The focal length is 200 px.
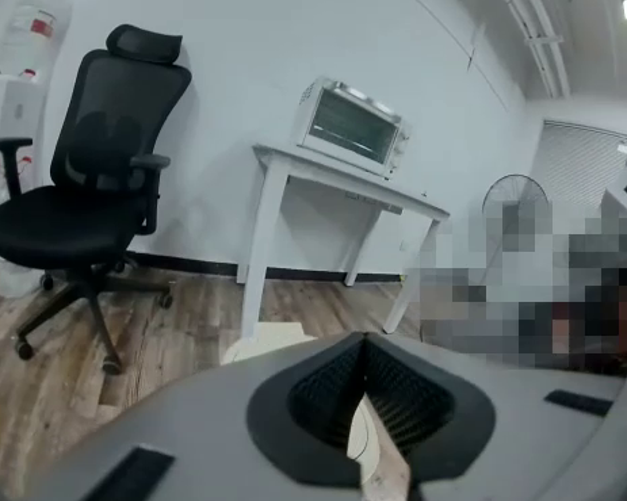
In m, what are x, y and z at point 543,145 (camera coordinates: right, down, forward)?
(2.515, -1.183, 1.200)

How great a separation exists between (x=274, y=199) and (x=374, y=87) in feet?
3.282

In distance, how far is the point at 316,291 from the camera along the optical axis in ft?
4.252

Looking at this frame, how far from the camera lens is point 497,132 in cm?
134.8

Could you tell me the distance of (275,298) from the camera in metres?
1.136

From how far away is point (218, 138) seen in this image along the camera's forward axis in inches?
34.64

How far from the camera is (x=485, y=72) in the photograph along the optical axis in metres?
1.017

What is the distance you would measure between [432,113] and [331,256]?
1.273 meters

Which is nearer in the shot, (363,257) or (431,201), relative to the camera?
(431,201)

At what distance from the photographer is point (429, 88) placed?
39.80 inches

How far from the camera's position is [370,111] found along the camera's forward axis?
59.9 cm

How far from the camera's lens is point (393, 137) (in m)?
0.661

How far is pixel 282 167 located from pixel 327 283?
3.368ft

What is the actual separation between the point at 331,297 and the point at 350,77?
1.299 meters

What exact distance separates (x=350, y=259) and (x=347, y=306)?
359mm

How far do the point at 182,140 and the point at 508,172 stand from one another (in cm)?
308.7

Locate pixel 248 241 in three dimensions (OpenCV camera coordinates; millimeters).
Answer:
(-362, -46, 1148)

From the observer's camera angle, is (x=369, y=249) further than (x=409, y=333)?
Yes

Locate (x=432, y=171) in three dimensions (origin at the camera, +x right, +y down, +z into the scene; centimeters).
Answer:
(90.0, -61.7, 132.1)

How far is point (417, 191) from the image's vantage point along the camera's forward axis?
4.479 feet

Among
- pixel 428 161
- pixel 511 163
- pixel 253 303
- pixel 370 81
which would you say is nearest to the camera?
pixel 253 303

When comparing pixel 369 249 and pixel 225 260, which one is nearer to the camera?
pixel 225 260

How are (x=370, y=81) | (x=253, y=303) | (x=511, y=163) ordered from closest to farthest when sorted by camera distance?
(x=253, y=303) → (x=370, y=81) → (x=511, y=163)
